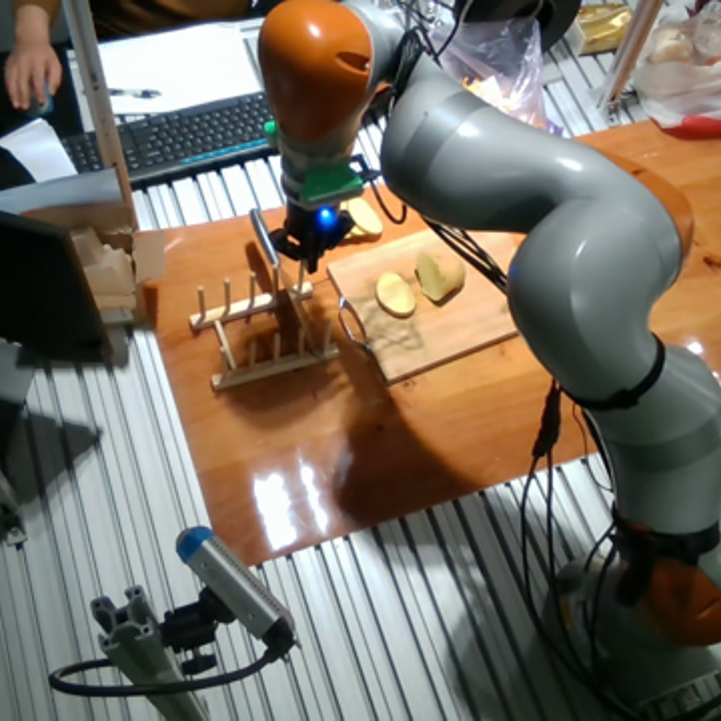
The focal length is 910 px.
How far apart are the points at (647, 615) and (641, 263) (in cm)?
38.9
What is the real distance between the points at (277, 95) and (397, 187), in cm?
18.8
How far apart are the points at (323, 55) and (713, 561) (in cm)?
66.4
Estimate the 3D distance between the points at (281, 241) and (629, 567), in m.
0.621
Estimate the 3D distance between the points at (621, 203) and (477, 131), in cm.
16.0
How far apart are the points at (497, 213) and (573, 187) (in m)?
0.081
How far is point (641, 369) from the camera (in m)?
0.857
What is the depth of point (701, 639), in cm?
95.5
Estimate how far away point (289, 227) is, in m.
1.234
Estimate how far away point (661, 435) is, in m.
0.900
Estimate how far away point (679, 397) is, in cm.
88.3
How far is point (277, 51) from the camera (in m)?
0.972
